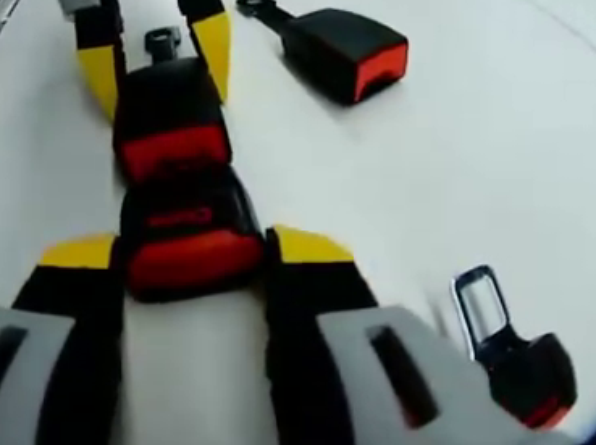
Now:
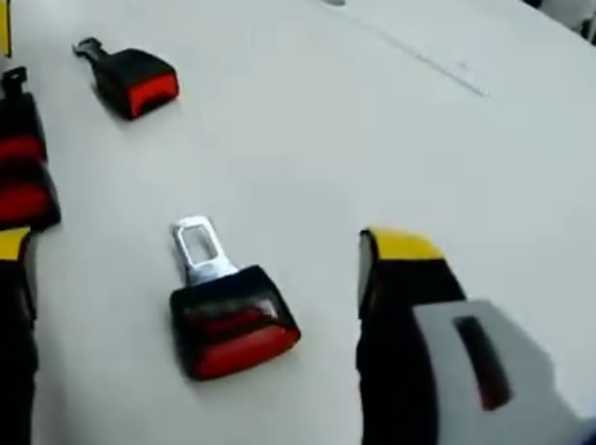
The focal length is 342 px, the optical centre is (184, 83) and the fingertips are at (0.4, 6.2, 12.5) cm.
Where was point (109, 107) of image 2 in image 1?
[309, 84]
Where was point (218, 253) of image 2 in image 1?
[504, 320]
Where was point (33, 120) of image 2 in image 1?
[207, 99]
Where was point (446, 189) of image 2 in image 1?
out of view
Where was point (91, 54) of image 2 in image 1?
[262, 13]
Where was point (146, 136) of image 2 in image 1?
[374, 128]
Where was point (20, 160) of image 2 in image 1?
[198, 159]
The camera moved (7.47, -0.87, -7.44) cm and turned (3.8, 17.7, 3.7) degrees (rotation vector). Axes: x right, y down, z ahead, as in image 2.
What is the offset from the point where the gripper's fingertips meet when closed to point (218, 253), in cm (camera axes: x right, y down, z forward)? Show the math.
Same point in image 1: (504, 320)
Lens distortion: too large to triangulate
Depth: about 15.8 cm
Right of the camera: about 1.8 cm
Down from the camera: about 8.7 cm
Offset = (right, down, depth) - fingertips = (1.8, 8.7, 15.8) - (0.4, 6.2, 12.5) = (1.4, 2.5, 3.3) cm
Would the fingertips close on that exact spot? no
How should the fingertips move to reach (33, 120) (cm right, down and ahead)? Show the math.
Same point in image 1: (207, 99)
Lens distortion: too large to triangulate
Depth: about 22.8 cm
Right of the camera: about -10.9 cm
Down from the camera: about 2.6 cm
Offset = (right, down, depth) - fingertips = (-10.9, 2.6, 22.8) - (0.4, 6.2, 12.5) = (-11.3, -3.6, 10.3) cm
Would the fingertips close on that exact spot? no
